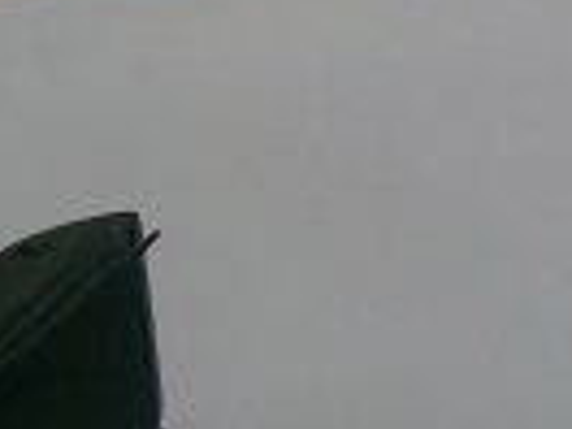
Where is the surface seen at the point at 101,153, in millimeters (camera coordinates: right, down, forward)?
(-55, -19, 309)

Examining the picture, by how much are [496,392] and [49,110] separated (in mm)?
187

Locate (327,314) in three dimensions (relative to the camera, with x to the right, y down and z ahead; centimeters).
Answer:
(1.1, 2.5, 24.1)

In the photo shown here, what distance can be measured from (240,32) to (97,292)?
30.6 centimetres

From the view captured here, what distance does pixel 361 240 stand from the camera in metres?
0.265

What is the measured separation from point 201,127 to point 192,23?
0.264 feet

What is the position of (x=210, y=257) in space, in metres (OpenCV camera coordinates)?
(-0.019, 0.012, 0.262)

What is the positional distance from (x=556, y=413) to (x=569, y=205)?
0.084 meters

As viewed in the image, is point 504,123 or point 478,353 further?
point 504,123

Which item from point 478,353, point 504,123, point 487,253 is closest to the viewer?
point 478,353

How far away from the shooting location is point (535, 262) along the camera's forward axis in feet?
0.824

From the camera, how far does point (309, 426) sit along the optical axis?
0.211 meters

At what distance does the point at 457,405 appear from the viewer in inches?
8.36

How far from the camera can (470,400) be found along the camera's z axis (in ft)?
0.698

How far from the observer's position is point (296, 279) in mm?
253

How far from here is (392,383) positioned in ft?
0.719

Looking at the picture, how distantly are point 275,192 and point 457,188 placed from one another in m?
0.054

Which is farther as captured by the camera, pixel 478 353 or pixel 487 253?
pixel 487 253

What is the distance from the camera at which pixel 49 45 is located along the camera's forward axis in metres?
0.374

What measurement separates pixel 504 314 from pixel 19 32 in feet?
0.766

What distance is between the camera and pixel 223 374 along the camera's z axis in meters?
0.227

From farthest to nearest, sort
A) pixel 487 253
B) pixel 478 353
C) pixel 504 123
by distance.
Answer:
pixel 504 123, pixel 487 253, pixel 478 353
